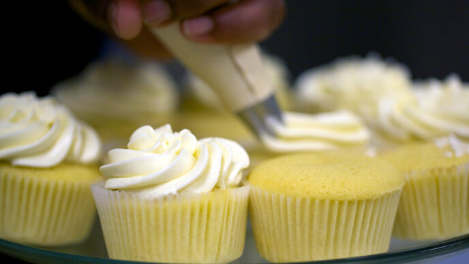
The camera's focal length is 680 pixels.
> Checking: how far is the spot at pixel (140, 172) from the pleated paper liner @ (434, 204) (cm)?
13.2 centimeters
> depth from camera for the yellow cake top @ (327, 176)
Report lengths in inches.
10.7 inches
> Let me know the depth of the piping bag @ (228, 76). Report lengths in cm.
32.7 centimeters
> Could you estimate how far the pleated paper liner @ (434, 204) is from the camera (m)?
0.302 meters
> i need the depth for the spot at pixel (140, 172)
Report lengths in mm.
265 millimeters
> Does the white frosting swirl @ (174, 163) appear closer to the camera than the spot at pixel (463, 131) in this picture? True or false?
true
